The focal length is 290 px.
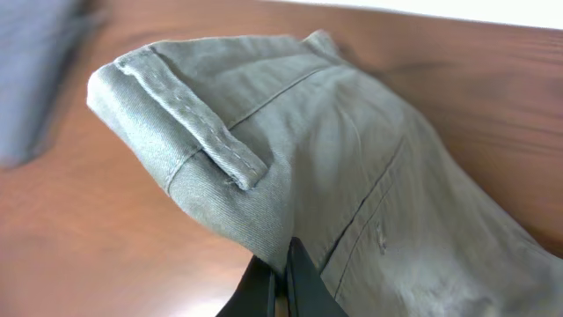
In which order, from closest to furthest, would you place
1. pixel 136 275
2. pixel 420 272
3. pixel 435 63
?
pixel 420 272 → pixel 136 275 → pixel 435 63

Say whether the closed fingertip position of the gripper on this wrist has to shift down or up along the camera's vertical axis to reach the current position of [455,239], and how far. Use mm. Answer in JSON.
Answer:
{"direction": "down", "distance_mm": 40}

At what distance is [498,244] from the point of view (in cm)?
26.2

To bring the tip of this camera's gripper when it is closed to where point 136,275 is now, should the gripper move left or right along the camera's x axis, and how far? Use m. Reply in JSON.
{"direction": "left", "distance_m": 0.148}

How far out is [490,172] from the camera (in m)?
0.29

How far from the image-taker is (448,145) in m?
0.30

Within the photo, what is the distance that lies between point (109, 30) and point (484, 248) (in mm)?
505

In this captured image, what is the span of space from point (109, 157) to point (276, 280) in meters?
0.34

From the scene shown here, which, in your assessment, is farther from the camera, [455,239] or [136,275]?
[136,275]

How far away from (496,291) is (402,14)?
312 millimetres

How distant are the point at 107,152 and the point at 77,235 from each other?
0.318 feet

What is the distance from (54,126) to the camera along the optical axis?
340mm

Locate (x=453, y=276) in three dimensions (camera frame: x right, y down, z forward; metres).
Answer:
(0.154, 0.105, 0.249)

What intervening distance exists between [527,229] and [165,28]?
1.547 feet

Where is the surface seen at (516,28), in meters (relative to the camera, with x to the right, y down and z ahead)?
(0.279, -0.151, 0.332)

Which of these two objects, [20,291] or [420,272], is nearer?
[420,272]

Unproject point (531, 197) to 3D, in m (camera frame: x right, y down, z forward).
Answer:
(0.255, 0.041, 0.285)

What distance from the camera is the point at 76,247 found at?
30.9cm

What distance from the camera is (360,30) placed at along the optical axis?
0.35m

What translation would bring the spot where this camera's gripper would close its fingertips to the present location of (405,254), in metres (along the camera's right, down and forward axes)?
(0.111, 0.050, 0.153)

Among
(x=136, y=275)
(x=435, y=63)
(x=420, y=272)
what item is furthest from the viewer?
(x=435, y=63)

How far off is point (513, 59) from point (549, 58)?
37 mm

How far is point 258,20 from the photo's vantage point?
1.202 feet

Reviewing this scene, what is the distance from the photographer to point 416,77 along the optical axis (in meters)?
0.33

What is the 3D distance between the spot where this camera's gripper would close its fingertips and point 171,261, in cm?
24.3

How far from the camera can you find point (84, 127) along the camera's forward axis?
0.35 meters

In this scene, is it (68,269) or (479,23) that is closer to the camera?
(68,269)
